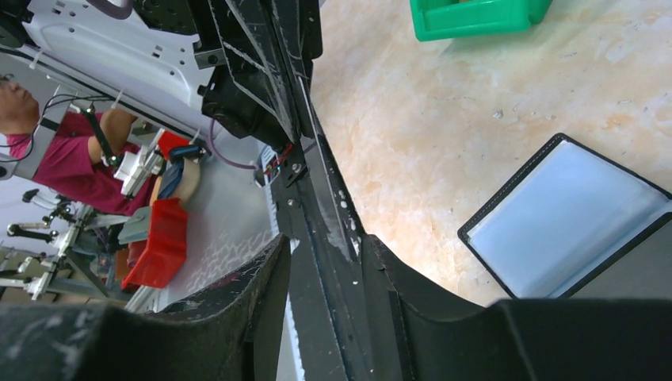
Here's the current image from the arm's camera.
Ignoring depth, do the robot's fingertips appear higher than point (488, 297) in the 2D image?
Yes
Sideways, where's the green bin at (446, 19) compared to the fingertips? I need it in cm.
Right by 10.9 cm
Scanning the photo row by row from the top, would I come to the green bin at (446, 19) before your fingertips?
Yes
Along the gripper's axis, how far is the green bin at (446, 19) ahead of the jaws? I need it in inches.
9.9 in
